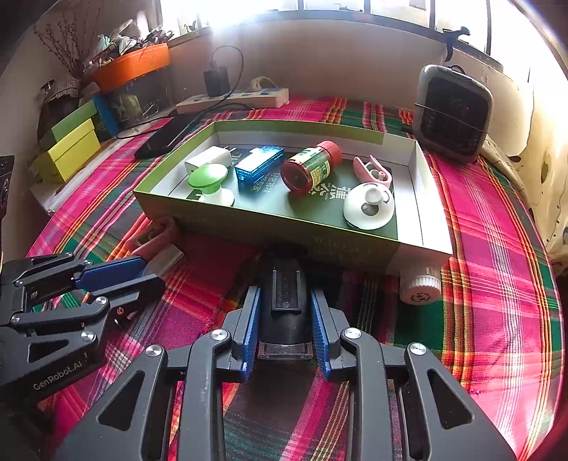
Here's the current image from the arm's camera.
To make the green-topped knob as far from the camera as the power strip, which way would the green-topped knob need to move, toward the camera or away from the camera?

away from the camera

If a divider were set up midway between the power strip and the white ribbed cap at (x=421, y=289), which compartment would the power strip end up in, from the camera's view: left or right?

left

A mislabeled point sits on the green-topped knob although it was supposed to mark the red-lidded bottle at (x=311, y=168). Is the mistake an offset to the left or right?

left

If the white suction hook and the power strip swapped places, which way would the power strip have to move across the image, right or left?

right

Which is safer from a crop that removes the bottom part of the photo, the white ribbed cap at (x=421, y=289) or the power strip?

the power strip

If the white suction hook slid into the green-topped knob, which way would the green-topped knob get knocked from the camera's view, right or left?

left

